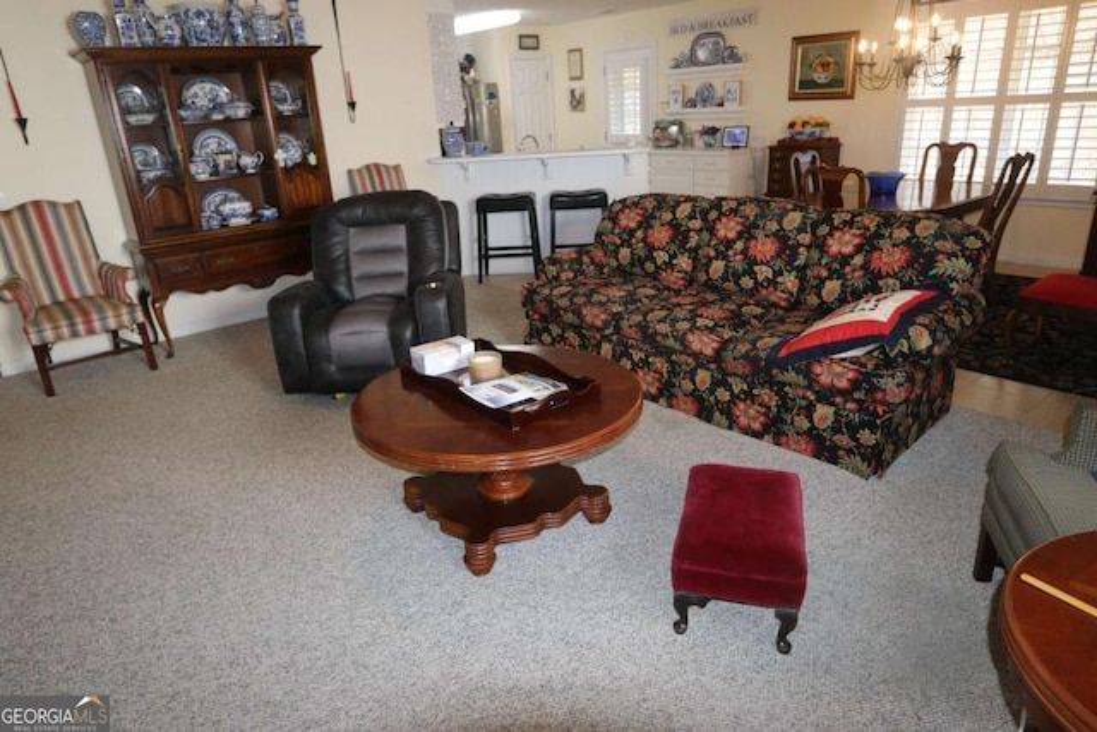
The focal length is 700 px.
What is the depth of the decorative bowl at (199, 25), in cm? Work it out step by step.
Opposite edges: (173, 15), (222, 15)
Real span ≈ 31.6 cm
Apparent span = 222 - 173 = 49 px
Depth = focal length · real span / apparent span = 700 · 31.6 / 49 = 451.4 cm
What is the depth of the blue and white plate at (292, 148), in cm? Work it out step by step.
Opposite edges: (289, 132), (289, 168)
Real span ≈ 26.2 cm
Apparent span = 168 - 132 = 36 px
Depth = focal length · real span / apparent span = 700 · 26.2 / 36 = 509.4 cm
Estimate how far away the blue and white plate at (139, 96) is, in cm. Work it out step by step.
Opposite edges: (117, 97), (153, 97)
Real span ≈ 23.2 cm
Apparent span = 153 - 117 = 36 px
Depth = focal length · real span / apparent span = 700 · 23.2 / 36 = 451.1 cm
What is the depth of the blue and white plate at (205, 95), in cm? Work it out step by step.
Opposite edges: (180, 98), (234, 95)
Real span ≈ 36.4 cm
Apparent span = √((234 - 180)² + (98 - 95)²) = 54 px
Depth = focal length · real span / apparent span = 700 · 36.4 / 54 = 471.9 cm
